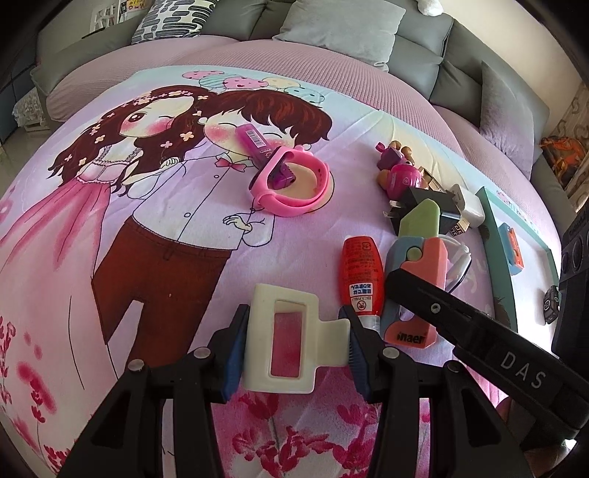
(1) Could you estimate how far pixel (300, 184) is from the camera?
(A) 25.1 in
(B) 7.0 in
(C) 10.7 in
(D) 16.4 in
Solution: (B)
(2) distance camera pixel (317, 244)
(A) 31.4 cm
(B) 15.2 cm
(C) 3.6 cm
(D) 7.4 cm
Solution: (B)
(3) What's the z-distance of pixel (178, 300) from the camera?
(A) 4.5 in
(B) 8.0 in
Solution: (A)
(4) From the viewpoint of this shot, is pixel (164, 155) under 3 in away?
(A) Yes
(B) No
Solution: (B)
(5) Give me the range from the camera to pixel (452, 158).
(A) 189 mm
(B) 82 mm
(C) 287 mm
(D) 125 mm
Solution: (C)
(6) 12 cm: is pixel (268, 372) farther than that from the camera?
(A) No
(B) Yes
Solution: (A)
